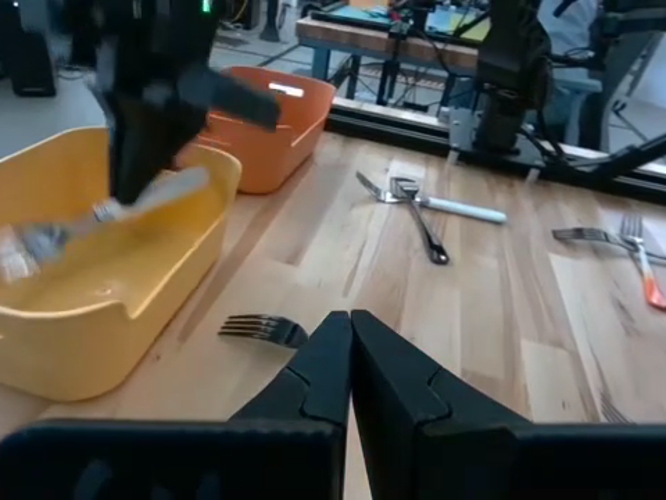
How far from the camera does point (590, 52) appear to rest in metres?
1.595

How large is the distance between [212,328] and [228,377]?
0.141ft

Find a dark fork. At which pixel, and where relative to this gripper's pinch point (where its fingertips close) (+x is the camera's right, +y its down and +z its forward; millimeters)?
(264, 329), offset (-53, 35, 198)

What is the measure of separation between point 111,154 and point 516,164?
507mm

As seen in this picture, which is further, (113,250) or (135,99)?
(113,250)

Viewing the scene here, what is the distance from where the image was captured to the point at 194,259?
299mm

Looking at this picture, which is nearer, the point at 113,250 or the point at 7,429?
the point at 7,429

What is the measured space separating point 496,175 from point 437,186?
10.9cm

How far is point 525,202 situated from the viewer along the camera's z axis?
55.6cm

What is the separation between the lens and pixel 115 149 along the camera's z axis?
28.8 centimetres

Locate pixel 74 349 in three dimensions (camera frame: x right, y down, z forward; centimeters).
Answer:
(-12.4, 4.7, 20.8)

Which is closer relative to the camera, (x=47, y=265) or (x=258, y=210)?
(x=47, y=265)

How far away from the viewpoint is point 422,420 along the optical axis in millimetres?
59

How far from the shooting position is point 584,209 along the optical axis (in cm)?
56.5

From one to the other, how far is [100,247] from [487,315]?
0.311 m

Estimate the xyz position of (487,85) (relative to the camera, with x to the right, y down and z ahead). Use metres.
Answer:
(0.198, -0.211, 0.586)

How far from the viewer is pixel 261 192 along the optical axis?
1.520ft

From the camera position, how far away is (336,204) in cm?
47.7
